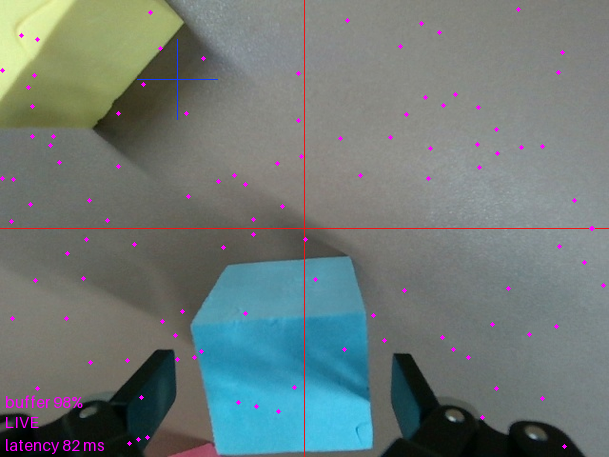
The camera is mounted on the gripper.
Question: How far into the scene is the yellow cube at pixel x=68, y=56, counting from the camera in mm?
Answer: 115

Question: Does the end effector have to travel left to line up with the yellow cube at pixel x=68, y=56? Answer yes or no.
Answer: Yes.

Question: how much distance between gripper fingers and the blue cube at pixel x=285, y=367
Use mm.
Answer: 36

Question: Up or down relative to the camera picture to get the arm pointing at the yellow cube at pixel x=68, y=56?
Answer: up

